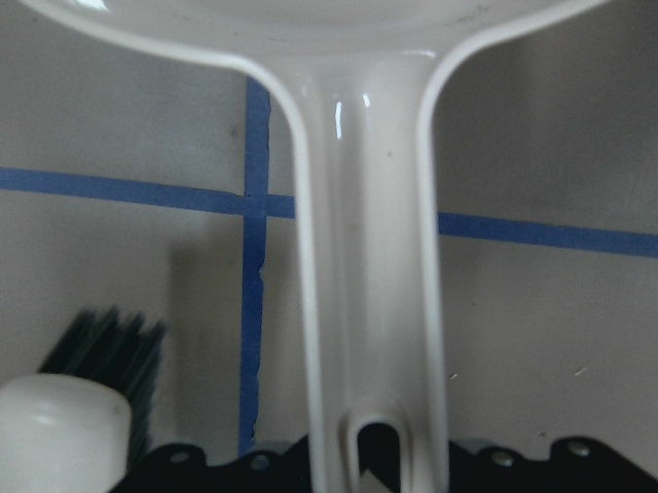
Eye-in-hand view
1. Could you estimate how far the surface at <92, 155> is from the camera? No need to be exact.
Approx. 195 mm
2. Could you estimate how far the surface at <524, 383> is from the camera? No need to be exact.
Approx. 228 mm
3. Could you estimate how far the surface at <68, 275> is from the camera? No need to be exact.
Approx. 219 mm
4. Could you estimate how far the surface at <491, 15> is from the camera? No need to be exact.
Approx. 162 mm
